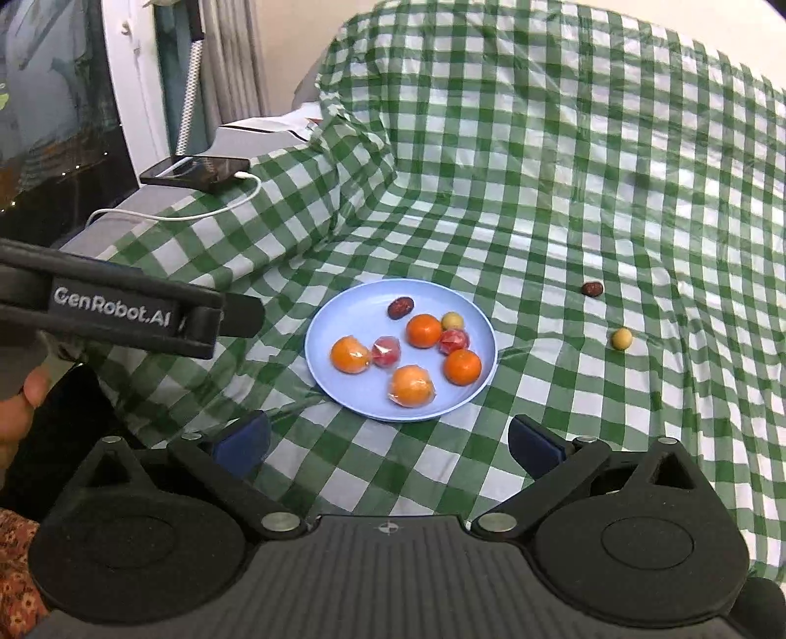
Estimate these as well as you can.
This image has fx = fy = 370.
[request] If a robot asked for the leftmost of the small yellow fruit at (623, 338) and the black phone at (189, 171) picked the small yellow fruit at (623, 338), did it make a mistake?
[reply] yes
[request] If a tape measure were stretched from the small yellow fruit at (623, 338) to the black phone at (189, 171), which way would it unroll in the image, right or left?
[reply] left
